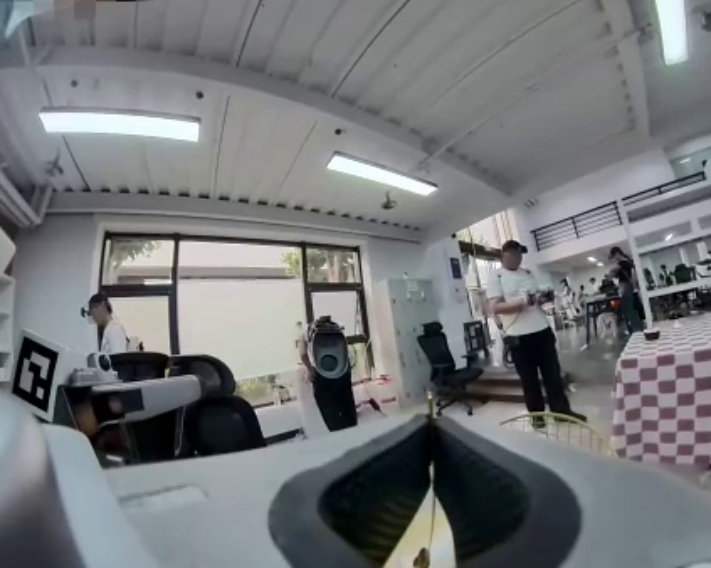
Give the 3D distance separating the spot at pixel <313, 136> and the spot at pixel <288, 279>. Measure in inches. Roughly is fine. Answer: roughly 83 in
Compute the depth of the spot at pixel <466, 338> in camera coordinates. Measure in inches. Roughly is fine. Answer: roughly 175 in
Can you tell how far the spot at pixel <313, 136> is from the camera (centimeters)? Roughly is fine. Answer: roughly 230 cm
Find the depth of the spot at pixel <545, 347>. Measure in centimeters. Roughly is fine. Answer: roughly 167 cm
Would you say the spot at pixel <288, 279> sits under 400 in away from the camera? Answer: yes
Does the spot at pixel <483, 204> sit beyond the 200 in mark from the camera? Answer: no
